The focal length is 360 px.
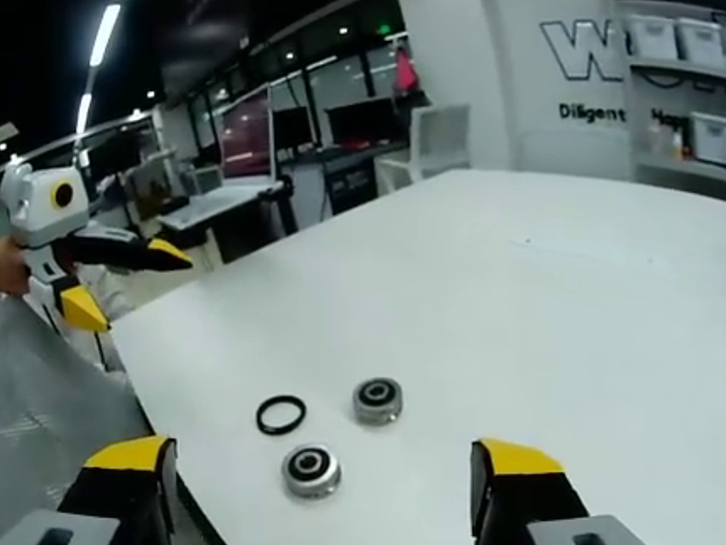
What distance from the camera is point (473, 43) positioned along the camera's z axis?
193.4 cm

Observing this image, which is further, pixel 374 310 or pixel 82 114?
pixel 82 114

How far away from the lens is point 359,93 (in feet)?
11.687

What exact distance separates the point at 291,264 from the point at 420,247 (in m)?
0.230

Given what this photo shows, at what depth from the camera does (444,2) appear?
1882 mm

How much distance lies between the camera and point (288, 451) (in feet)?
0.857

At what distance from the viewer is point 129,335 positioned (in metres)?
0.467

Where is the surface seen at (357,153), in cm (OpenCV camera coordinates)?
(-2.3, -76.0, 220.0)

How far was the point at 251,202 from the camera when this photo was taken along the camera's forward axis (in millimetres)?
749

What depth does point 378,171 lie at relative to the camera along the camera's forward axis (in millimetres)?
2294

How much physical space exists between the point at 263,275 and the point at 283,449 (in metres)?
0.390

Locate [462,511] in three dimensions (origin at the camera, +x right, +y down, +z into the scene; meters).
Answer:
(0.070, 0.158, 0.193)

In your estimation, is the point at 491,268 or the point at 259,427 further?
the point at 491,268

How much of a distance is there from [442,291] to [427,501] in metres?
0.297

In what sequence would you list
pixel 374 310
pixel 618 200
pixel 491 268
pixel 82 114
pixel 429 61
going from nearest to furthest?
1. pixel 374 310
2. pixel 491 268
3. pixel 618 200
4. pixel 429 61
5. pixel 82 114

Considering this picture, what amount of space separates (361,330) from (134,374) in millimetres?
294

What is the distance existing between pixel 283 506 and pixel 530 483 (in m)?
0.186

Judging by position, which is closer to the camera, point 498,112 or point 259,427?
point 259,427

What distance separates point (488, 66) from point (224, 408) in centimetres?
240.9

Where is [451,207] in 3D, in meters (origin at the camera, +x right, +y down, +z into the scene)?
(0.210, -0.152, 0.822)

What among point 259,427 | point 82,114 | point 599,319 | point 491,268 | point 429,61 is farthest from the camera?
point 82,114

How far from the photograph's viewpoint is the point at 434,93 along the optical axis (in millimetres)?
2304

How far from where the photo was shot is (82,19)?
1.707 metres
